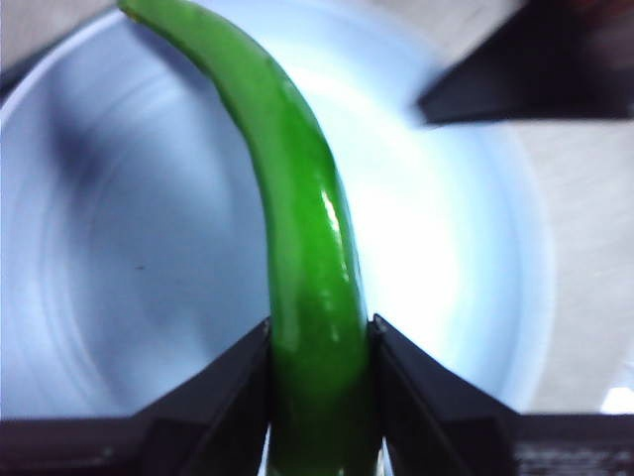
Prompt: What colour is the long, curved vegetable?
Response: Bright green

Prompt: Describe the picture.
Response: A close-up shows a long, shiny green pepper at the dark jaws of a gripper, above a pale round dish on a greyish surface.

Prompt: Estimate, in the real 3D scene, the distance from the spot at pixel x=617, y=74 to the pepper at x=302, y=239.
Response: 9.4 cm

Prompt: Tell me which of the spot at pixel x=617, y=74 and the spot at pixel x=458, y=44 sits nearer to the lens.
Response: the spot at pixel x=617, y=74

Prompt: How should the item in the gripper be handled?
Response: Hold it gently but firmly around its thicker part so that it isn't crushed or dropped.

